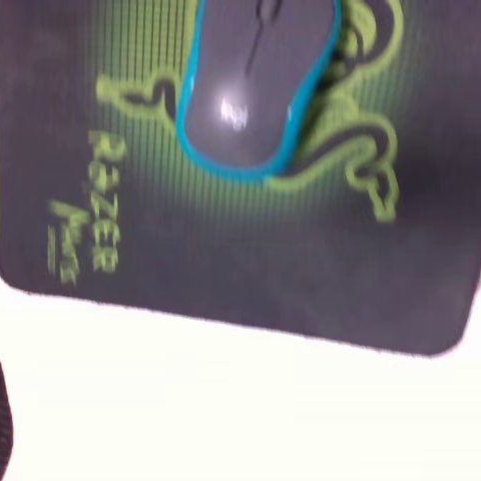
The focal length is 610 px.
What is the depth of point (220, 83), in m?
0.25
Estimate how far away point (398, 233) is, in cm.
29.2
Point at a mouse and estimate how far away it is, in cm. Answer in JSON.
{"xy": [261, 52], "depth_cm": 24.3}
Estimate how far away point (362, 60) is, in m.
0.27
